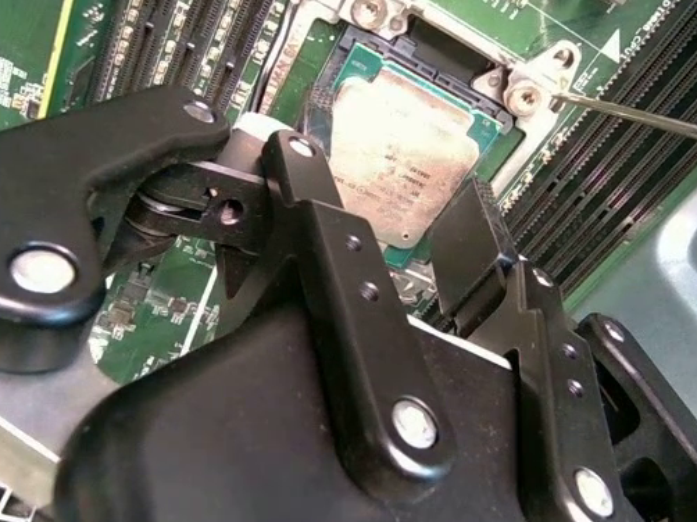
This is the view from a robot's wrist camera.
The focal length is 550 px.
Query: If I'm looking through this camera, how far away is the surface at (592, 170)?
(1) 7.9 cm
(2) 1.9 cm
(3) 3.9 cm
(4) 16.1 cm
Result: 4
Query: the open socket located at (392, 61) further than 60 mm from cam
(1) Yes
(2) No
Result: 1
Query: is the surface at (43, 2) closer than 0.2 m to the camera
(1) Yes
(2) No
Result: 1
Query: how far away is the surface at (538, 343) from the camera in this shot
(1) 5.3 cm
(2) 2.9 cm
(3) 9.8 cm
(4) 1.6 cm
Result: 3
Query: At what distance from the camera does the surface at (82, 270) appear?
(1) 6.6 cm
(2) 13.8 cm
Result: 1
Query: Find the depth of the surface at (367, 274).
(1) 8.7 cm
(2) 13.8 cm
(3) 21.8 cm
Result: 1
